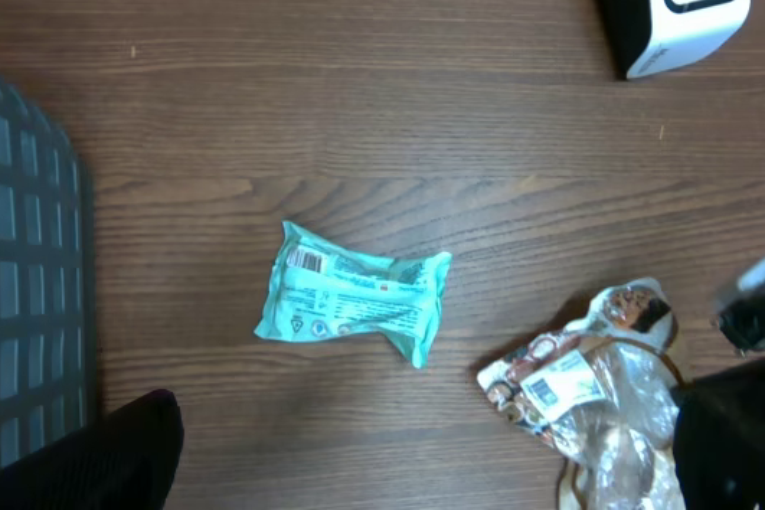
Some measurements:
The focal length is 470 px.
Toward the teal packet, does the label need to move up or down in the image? up
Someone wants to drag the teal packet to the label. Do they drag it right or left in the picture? right
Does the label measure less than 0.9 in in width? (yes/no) no
